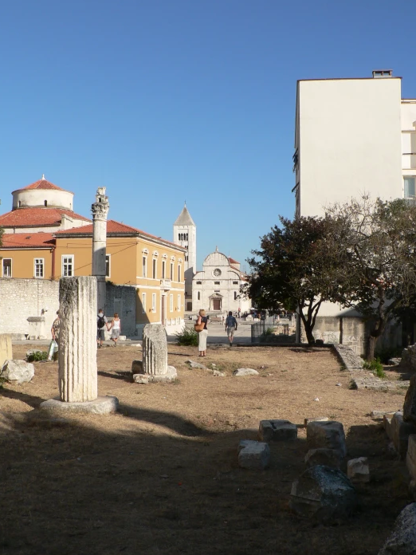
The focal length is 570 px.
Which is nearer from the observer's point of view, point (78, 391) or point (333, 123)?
point (78, 391)

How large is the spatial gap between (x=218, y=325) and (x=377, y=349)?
113 feet

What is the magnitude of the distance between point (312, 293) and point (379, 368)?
19.0 ft

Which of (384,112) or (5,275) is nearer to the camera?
(384,112)

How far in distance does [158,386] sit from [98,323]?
461 inches

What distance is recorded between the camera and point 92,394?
30.6 feet

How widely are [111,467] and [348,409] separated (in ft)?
15.8

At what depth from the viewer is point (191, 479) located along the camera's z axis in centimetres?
597

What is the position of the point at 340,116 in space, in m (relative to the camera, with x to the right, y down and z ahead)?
(7.16, -8.66, 30.59)

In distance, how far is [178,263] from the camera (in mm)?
52578

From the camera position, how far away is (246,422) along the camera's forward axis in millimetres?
8882

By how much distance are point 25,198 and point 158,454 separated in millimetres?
47565

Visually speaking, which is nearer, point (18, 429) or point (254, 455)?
point (254, 455)

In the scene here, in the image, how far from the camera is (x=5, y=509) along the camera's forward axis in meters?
4.92

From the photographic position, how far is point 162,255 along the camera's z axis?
47.3 metres

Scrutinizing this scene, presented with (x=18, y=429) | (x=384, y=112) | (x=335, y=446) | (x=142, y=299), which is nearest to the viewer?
(x=335, y=446)

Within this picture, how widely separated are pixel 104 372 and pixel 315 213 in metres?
19.3

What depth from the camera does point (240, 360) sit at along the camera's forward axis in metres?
17.4

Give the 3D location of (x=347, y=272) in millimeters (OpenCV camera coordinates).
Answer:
(4637, -172, 18893)

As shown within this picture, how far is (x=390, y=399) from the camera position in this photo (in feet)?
34.8

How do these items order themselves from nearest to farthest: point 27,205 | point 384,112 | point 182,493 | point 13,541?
point 13,541 < point 182,493 < point 384,112 < point 27,205

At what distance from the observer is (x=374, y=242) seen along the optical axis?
1849 centimetres

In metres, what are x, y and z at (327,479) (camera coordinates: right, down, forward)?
(1.02, 1.72, 4.82)
